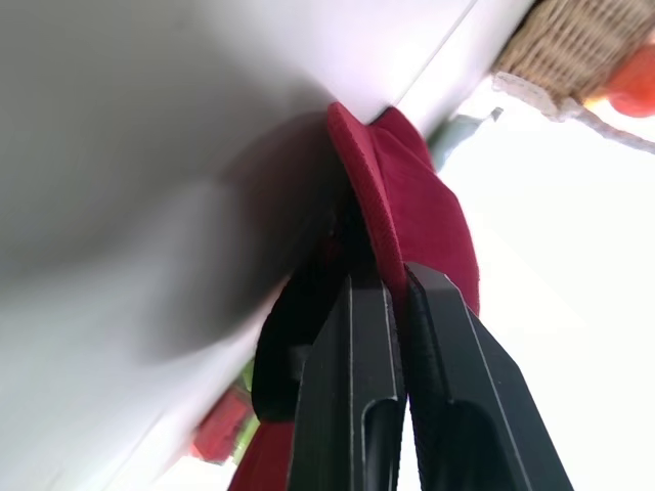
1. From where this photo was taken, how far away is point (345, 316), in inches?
It's about 2.8 inches away.
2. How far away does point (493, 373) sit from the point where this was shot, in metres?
0.063 metres, roughly.
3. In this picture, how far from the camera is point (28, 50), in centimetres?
That's 5.0 centimetres.
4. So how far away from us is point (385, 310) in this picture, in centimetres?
It's roughly 7.2 centimetres from the lens.
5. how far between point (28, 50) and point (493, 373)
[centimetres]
approx 7.9 centimetres
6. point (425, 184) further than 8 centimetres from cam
yep
